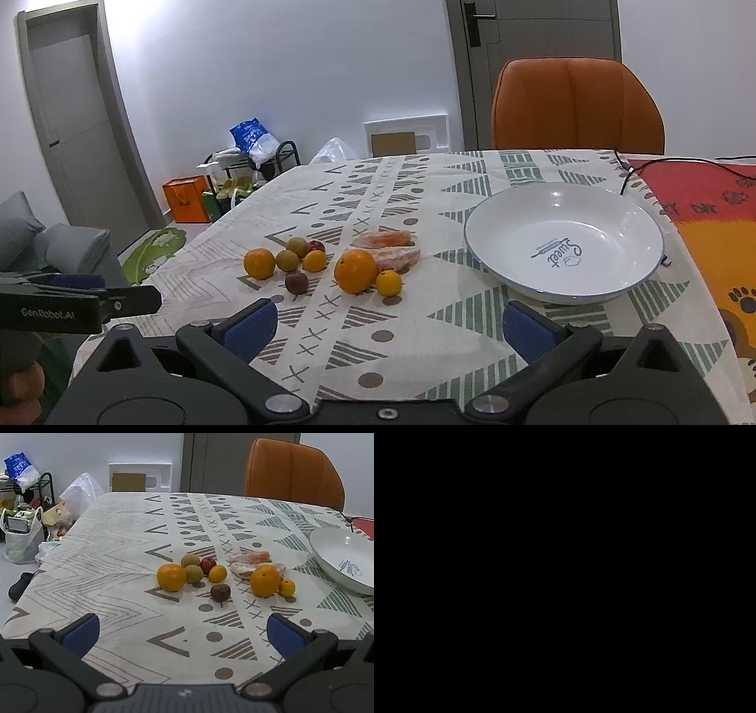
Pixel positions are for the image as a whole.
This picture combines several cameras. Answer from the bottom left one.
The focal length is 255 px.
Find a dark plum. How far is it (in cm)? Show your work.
Pixel: (220, 592)
Edge pixels: (210, 594), (230, 593)
Size in the image = sqrt((230 - 210)^2 + (594 - 593)^2) = 20 px
Real size ≈ 2.6 cm
Distance from the camera = focal length * real size / size in the image = 255 * 2.6 / 20 = 33.1 cm
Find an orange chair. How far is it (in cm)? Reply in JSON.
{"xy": [293, 474], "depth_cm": 91.2}
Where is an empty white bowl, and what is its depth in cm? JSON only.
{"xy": [358, 563], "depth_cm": 41.8}
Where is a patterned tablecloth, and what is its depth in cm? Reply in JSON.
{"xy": [119, 559], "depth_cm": 37.4}
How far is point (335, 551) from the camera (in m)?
0.446
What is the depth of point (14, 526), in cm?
142.9
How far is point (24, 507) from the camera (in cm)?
152.1
